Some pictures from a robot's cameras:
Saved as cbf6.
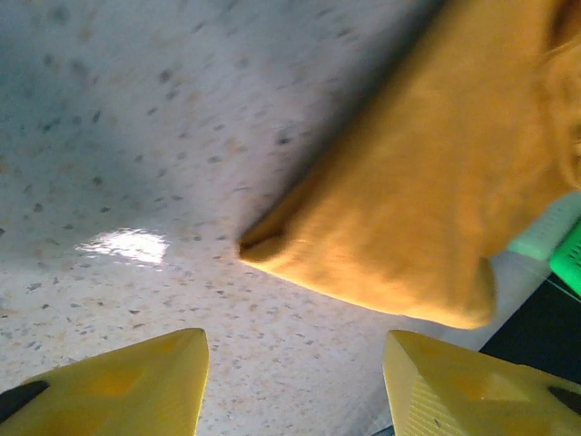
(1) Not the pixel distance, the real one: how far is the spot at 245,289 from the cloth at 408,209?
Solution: ~72 millimeters
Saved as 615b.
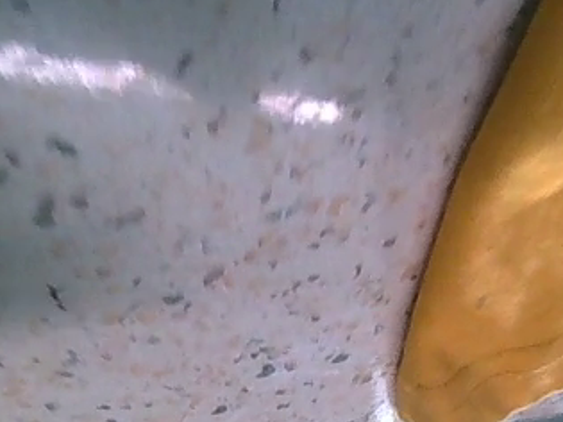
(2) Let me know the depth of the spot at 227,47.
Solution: ~91 millimeters
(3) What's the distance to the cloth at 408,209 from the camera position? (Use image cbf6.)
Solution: ~140 millimeters
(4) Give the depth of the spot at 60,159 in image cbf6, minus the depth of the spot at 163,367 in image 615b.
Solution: -48 millimeters
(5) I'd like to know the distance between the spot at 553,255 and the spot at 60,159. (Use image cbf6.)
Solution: ~560 millimeters
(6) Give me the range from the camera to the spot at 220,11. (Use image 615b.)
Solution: ~88 millimeters
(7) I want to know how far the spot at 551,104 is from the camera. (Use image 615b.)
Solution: ~111 millimeters
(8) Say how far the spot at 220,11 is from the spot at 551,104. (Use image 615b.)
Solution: ~56 millimeters
